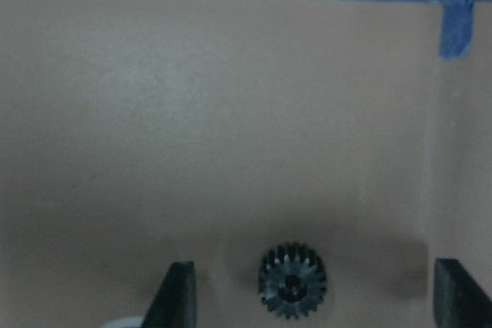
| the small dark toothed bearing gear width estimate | 0.02 m |
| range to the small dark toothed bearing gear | 0.14 m |
